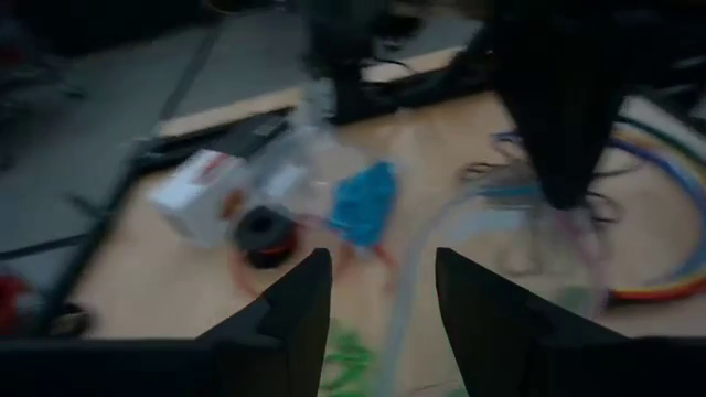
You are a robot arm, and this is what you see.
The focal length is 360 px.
Estimate the distance from the fingertips to the white box @ column 188, row 199.
The white box @ column 188, row 199 is 32.4 cm away.

